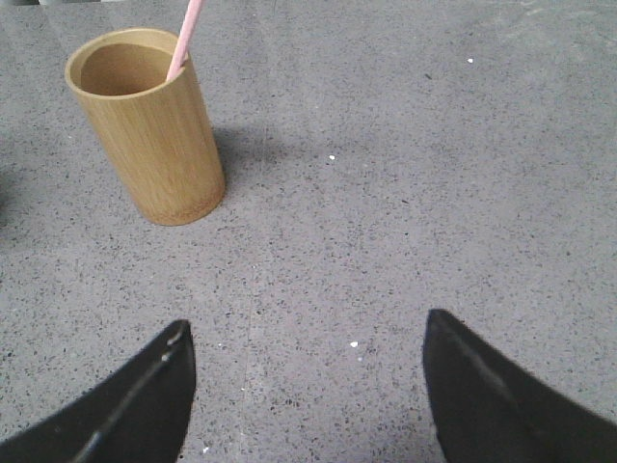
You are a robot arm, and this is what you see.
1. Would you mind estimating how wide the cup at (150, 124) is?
roughly 7.5 cm
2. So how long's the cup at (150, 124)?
I'd say 14.6 cm.
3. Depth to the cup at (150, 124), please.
The camera is 30.3 cm from the cup at (150, 124).
